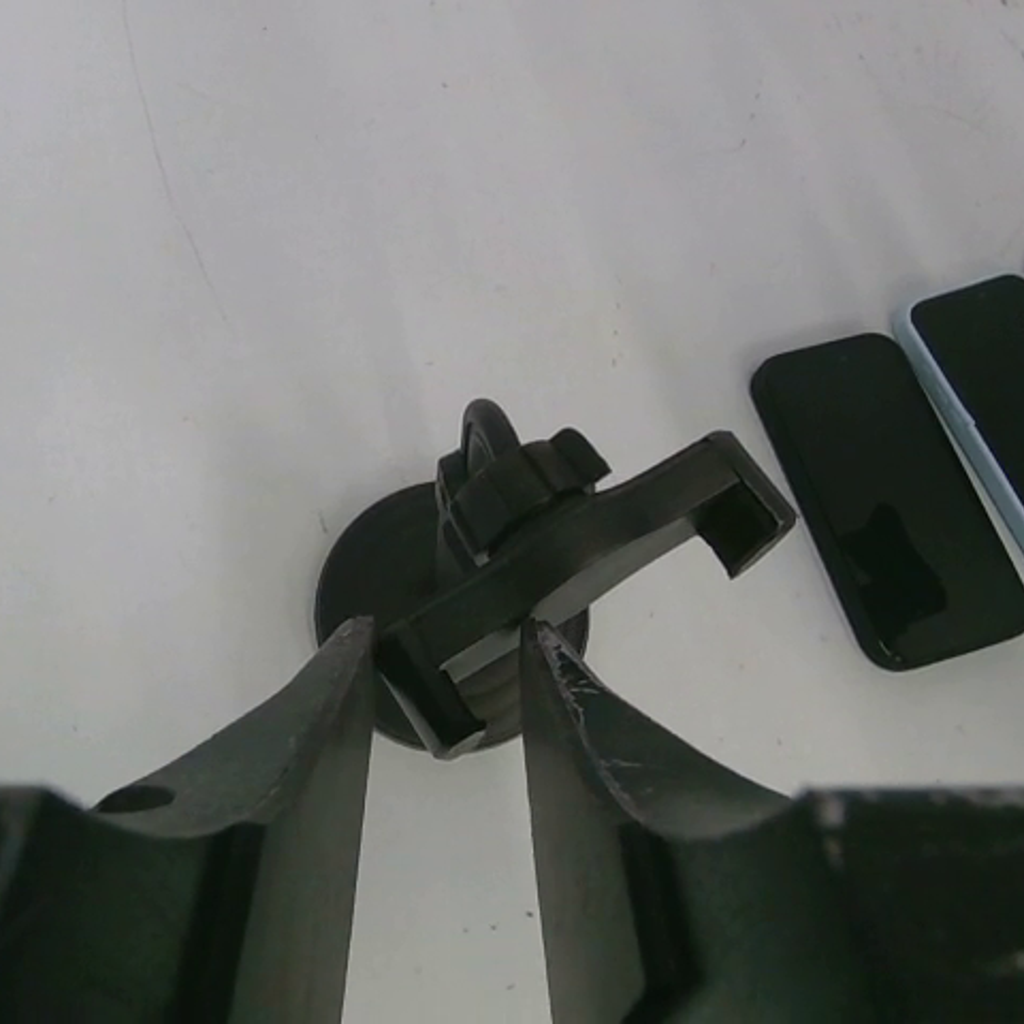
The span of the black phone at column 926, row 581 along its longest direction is 15.2cm.
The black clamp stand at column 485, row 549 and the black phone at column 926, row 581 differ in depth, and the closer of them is the black clamp stand.
